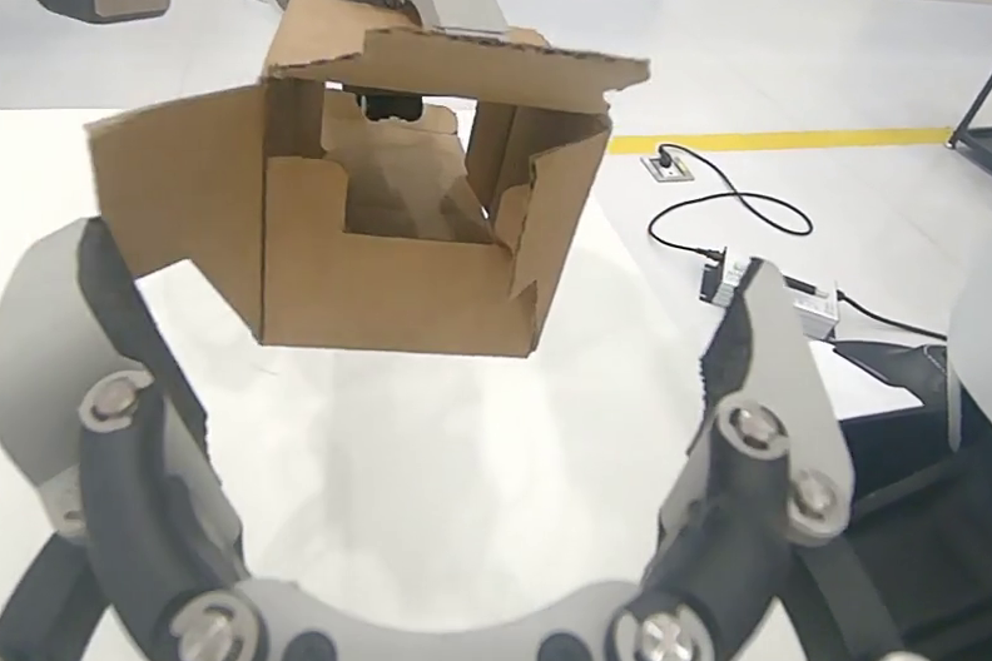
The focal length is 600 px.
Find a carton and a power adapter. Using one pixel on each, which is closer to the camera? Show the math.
Carton: pixel (340, 228), depth ≈ 14.7 cm
Power adapter: pixel (718, 273), depth ≈ 133.1 cm
Compare the depths: 14.7 < 133.1
Closer to the camera: carton
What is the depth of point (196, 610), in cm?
6.1
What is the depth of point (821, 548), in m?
0.08
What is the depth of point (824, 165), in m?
1.85
